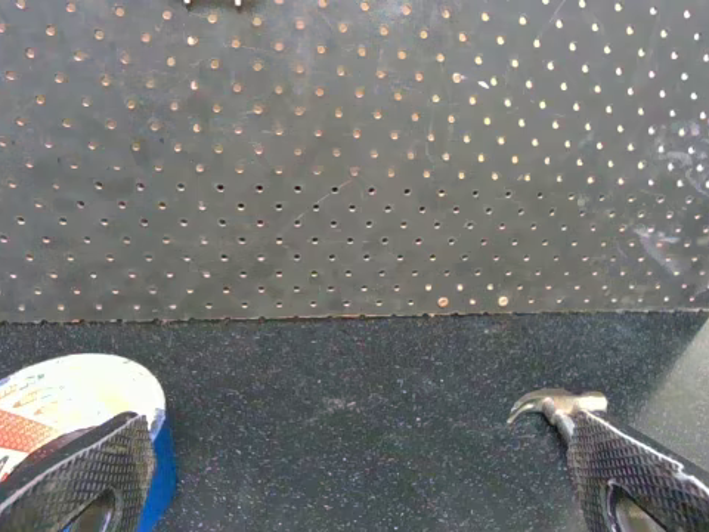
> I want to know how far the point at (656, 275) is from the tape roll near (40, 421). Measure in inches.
17.5
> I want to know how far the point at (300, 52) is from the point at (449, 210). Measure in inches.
5.8
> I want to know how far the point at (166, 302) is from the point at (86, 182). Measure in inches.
3.8
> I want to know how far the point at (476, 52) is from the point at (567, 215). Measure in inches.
5.5
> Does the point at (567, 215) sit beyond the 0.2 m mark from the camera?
Yes.
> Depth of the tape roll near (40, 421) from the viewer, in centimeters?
25.5
